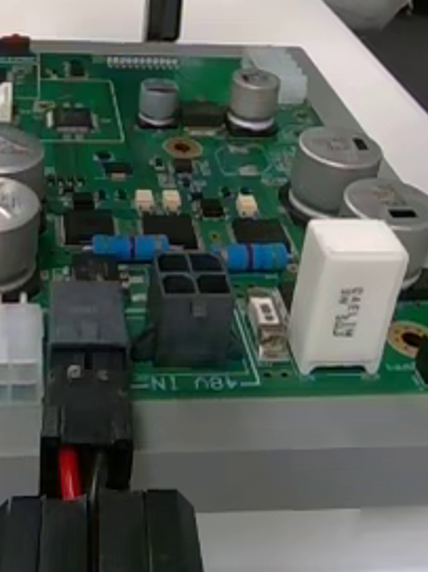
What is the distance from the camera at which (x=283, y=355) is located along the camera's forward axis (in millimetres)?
148

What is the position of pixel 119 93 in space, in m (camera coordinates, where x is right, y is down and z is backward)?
(-0.026, -0.052, -0.221)

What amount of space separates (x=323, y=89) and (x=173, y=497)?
0.515 ft

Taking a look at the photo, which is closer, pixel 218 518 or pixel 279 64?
pixel 218 518

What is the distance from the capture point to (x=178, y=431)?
0.132 metres

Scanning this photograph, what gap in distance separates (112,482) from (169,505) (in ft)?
0.057

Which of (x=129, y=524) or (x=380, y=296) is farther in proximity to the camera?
(x=380, y=296)

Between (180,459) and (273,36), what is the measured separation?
0.616 meters

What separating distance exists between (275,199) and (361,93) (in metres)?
0.462

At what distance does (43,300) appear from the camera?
149 mm

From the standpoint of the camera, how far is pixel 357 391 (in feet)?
0.472

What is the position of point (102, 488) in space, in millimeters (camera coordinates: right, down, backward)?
(-14, 25, -107)

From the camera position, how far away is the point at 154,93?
203mm

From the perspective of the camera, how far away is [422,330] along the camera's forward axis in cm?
15.8

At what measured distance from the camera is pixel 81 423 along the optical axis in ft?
0.387

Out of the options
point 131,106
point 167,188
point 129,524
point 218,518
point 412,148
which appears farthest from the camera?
point 412,148

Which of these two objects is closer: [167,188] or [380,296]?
[380,296]

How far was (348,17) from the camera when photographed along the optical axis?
167.8 cm

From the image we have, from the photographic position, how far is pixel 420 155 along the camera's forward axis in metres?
0.555

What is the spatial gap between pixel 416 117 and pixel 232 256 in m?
0.477

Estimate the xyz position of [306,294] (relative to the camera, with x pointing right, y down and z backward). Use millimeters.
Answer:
(15, 1, -140)

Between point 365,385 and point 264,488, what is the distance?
2.4cm

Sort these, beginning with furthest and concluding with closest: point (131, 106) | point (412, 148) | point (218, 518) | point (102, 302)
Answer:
point (412, 148), point (131, 106), point (218, 518), point (102, 302)
